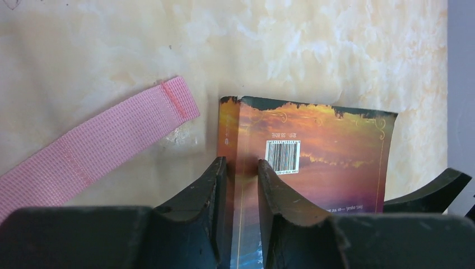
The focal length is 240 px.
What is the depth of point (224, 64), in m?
0.159
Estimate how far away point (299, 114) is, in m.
0.166
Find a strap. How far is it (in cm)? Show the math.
Pixel: (94, 148)
Endpoints: (76, 127), (106, 173)
Apparent size = √((106 - 76)² + (173 - 127)²) = 55 px
Physical size ≈ 2.7 cm
Depth = focal length × physical size / apparent size = 240 × 2.7 / 55 = 11.8 cm
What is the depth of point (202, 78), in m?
0.151
